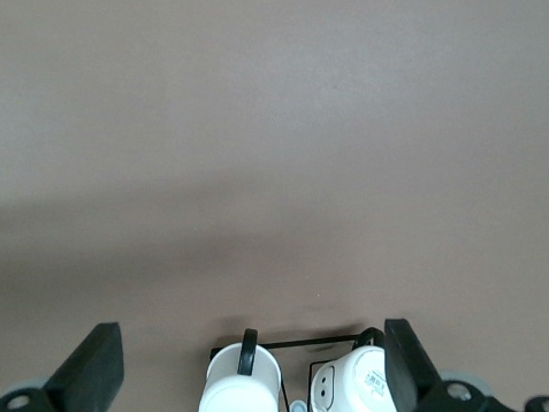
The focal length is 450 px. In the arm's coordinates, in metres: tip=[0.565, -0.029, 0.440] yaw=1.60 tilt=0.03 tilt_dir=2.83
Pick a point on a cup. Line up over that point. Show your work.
Cup: pixel (238, 406)
Spot straight below the gripper: (269, 182)
Gap right in the picture ≈ -0.035 m
Gap up in the picture ≈ -0.226 m
Picture right, in the arm's axes = (cos(yaw), sin(yaw)) = (cos(1.60), sin(1.60)) = (-0.029, 1.000)
Picture up, in the arm's axes = (-sin(yaw), cos(yaw)) = (-1.000, -0.029)
Move = gap right × picture right + gap up × picture up = -0.035 × (-0.029, 1.000) + (-0.226) × (-1.000, -0.029) = (0.227, -0.028) m
Goal = tip + move = (0.565, -0.029) + (0.227, -0.028) = (0.792, -0.057) m
Distance to move = √(0.227² + (-0.028)²) = 0.229 m
Lined up to begin with (within 0.02 m)? 0.229 ≥ 0.02, so no
